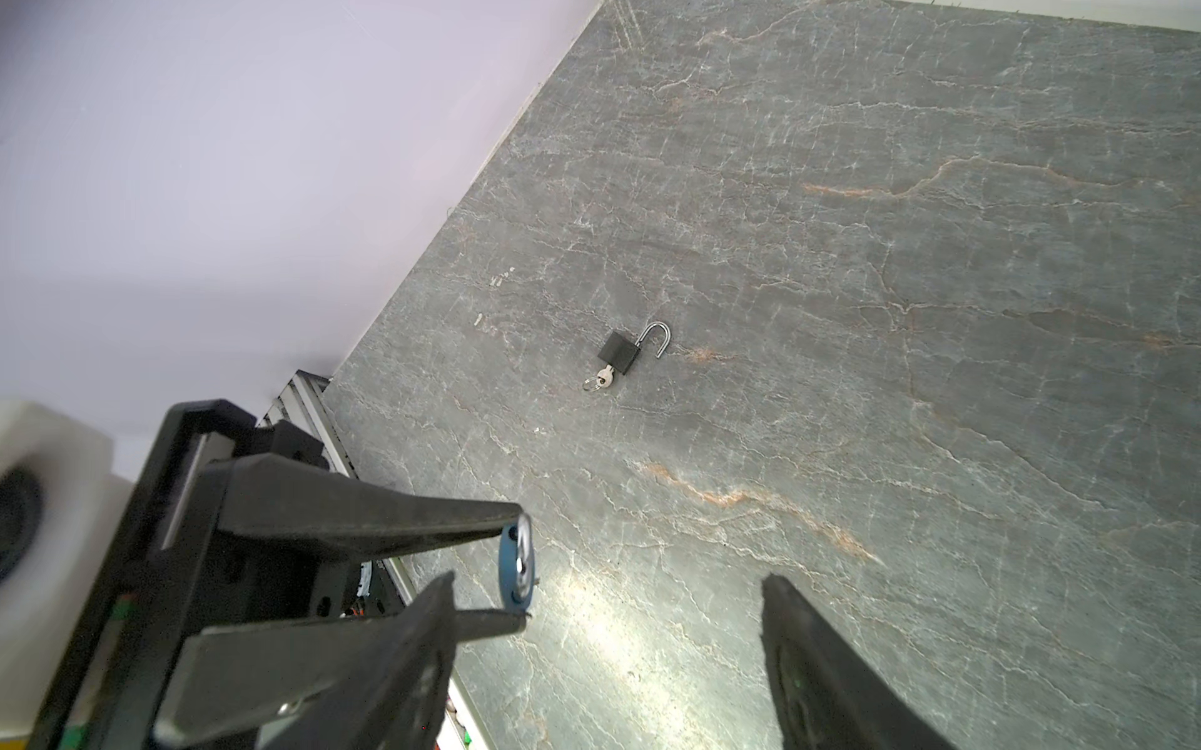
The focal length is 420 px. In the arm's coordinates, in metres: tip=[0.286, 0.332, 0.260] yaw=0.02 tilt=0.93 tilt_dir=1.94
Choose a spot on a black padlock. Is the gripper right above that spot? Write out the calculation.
Black padlock: pixel (617, 354)
Going straight down, the gripper lands at: (748, 561)
Gap right in the image ≈ -0.096 m
Gap up in the image ≈ 0.165 m
Image right, in the arm's axes = (cos(yaw), sin(yaw)) = (cos(0.02), sin(0.02)) = (1.000, 0.020)
Image up, in the arm's axes = (-sin(yaw), cos(yaw)) = (-0.020, 1.000)
Move = gap right * image right + gap up * image up = -0.096 * (1.000, 0.020) + 0.165 * (-0.020, 1.000) = (-0.099, 0.163) m
New position = tip + move = (0.286, 0.332) + (-0.099, 0.163) = (0.187, 0.495) m
Distance to move = sqrt((-0.099)^2 + 0.163^2) = 0.191 m
Lined up (within 0.02 m)? 0.191 >= 0.02, so no
